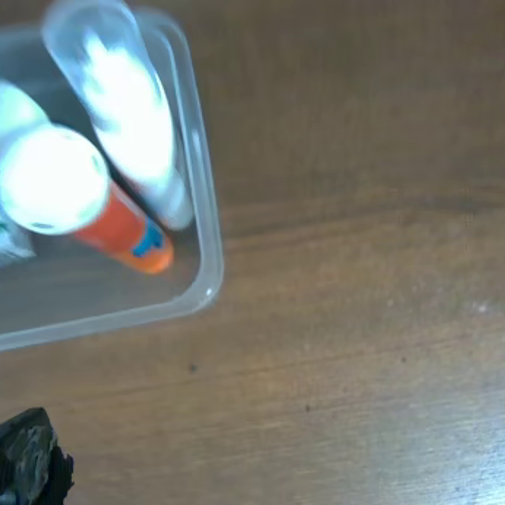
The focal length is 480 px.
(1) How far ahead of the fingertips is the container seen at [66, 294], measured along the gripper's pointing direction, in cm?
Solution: approximately 18.0 cm
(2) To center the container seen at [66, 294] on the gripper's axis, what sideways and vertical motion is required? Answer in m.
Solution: 0.131 m left, 0.066 m down
